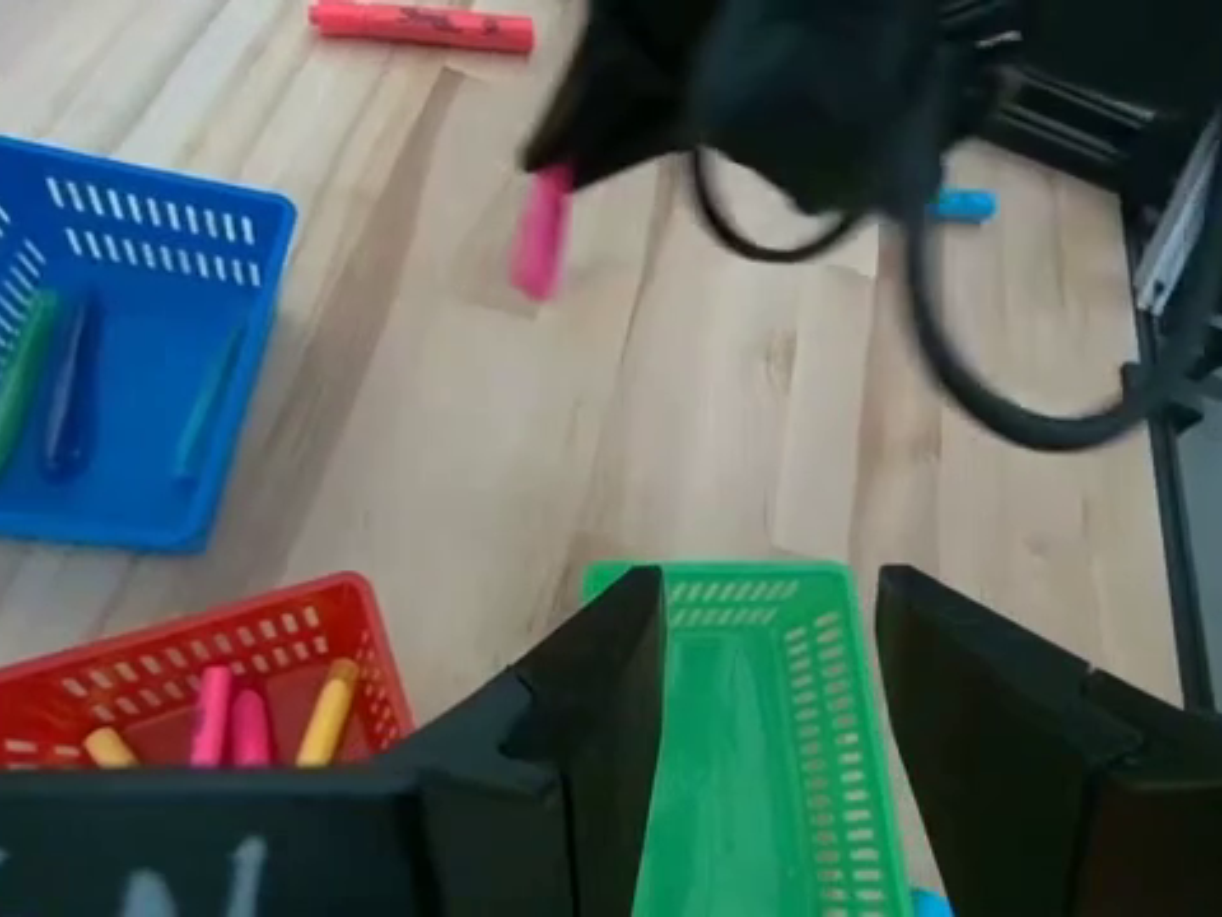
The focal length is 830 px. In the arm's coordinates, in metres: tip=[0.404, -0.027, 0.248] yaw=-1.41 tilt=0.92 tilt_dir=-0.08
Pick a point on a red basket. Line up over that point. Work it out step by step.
Red basket: at (184, 701)
Where the gripper would land: (535, 833)
Offset right in the image: about -0.132 m
Offset up in the image: about 0.038 m
Image right, in the arm's axes = (cos(yaw), sin(yaw)) = (cos(-1.41), sin(-1.41)) = (0.160, -0.987)
Image up, in the arm's axes = (-sin(yaw), cos(yaw)) = (0.987, 0.160)
Move = offset right * image right + offset up * image up = -0.132 * (0.160, -0.987) + 0.038 * (0.987, 0.160) = (0.016, 0.136) m
New position = tip + move = (0.404, -0.027) + (0.016, 0.136) = (0.420, 0.109) m
Length of the move = sqrt(0.016^2 + 0.136^2) = 0.137 m
Lined up to begin with (within 0.02 m)? 0.137 >= 0.02, so no
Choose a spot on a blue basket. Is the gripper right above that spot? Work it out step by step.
Blue basket: at (70, 332)
Where the gripper would land: (535, 833)
Offset right in the image: about -0.213 m
Offset up in the image: about 0.180 m
Image right, in the arm's axes = (cos(yaw), sin(yaw)) = (cos(-1.41), sin(-1.41)) = (0.160, -0.987)
Image up, in the arm's axes = (-sin(yaw), cos(yaw)) = (0.987, 0.160)
Move = offset right * image right + offset up * image up = -0.213 * (0.160, -0.987) + 0.180 * (0.987, 0.160) = (0.144, 0.239) m
New position = tip + move = (0.404, -0.027) + (0.144, 0.239) = (0.548, 0.212) m
Length of the move = sqrt(0.144^2 + 0.239^2) = 0.279 m
Lined up (within 0.02 m)? 0.279 >= 0.02, so no
